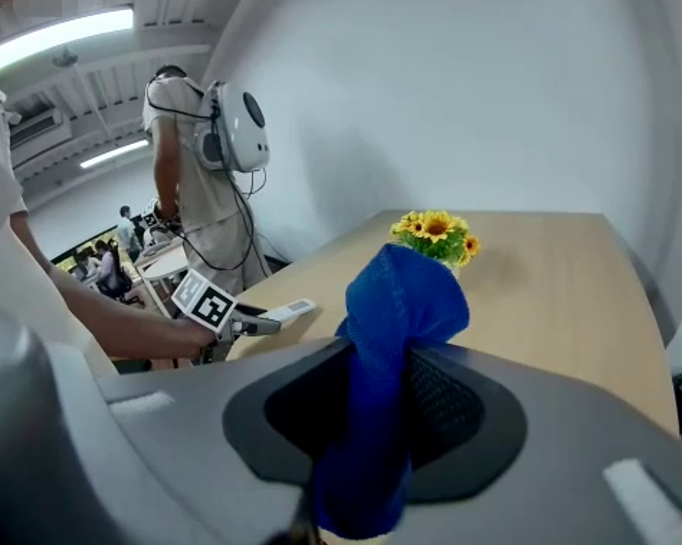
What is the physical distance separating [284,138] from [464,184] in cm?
123.8

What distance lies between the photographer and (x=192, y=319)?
13.41 inches

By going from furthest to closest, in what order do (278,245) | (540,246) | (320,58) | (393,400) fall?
1. (278,245)
2. (320,58)
3. (540,246)
4. (393,400)

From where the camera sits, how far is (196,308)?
1.119 feet

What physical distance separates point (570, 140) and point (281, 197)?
1828 mm

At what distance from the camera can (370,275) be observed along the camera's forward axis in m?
0.107

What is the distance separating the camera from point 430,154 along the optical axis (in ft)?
2.383

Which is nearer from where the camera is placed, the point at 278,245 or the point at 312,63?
the point at 312,63

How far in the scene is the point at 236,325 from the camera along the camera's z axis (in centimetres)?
41.1

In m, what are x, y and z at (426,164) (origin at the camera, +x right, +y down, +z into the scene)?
(0.340, -0.436, 0.762)

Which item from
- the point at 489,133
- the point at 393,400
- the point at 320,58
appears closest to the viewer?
the point at 393,400

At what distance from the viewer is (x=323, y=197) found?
134.7cm

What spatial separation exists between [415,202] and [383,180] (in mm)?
193

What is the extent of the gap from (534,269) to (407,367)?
1.550 feet

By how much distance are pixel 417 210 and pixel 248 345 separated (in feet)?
2.713

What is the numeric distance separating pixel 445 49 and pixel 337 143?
0.693m

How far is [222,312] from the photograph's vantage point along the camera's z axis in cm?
37.5

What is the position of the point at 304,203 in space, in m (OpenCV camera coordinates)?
(-0.275, -0.490, 1.529)

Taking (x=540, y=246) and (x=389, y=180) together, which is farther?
(x=389, y=180)

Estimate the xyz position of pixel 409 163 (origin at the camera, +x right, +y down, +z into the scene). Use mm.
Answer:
(282, -465, 815)

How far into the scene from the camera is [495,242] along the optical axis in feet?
1.684

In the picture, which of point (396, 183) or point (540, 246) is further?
point (396, 183)

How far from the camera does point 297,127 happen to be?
118.9cm
